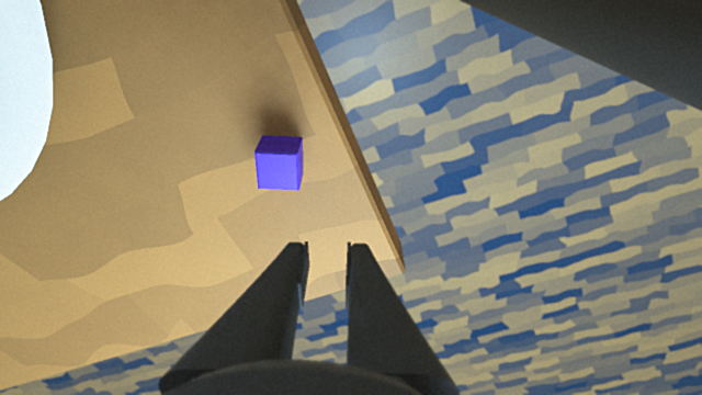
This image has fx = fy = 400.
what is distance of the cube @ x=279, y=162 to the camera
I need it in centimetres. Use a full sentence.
Looking through the camera, the cube @ x=279, y=162 is about 16.6 cm away.
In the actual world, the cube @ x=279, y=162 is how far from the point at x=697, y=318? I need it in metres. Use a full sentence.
A straight line from the cube @ x=279, y=162 to the point at x=697, y=318 would be 1.826 m long.
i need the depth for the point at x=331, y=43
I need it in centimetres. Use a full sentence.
Measured from the camera, the point at x=331, y=43 is 92.9 cm away.
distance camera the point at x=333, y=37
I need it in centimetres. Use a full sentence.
The point at x=333, y=37 lies at roughly 92.3 cm from the camera.
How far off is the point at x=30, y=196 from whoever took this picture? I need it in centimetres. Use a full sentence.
The point at x=30, y=196 lies at roughly 19.8 cm from the camera.
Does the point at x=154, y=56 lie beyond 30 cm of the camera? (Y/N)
N
